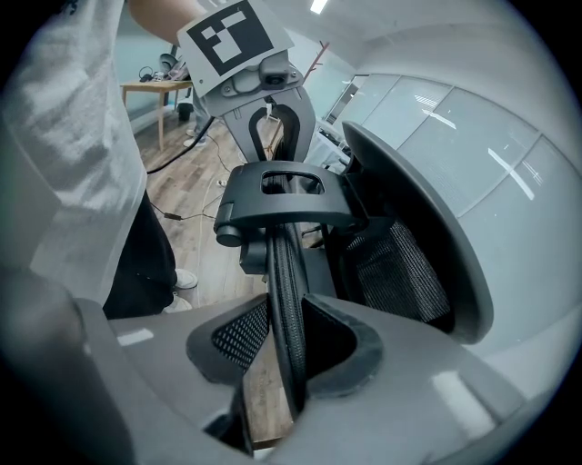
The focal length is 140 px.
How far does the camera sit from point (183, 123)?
153.1cm

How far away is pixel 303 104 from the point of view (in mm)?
125

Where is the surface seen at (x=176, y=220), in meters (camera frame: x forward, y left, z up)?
(0.905, 0.900, 0.084)

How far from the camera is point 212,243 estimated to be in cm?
95.8

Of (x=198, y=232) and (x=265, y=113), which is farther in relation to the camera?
(x=198, y=232)

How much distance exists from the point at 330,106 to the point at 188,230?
177.30 inches

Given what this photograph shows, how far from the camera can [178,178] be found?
1.08 metres

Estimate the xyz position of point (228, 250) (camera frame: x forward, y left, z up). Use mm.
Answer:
(993, 474, -148)

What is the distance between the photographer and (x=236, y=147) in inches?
69.80

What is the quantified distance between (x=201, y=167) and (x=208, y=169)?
8.4cm

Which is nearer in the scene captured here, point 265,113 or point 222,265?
point 265,113

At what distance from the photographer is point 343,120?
97.74 inches

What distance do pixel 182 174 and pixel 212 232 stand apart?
0.76m

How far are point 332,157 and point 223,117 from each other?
4.982 ft

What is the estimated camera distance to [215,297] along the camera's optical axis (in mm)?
779

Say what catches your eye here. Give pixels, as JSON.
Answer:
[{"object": "black bracket", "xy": [284, 195]}]

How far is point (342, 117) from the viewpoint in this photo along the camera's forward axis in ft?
8.32

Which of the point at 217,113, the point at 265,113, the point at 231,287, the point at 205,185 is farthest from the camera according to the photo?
the point at 205,185
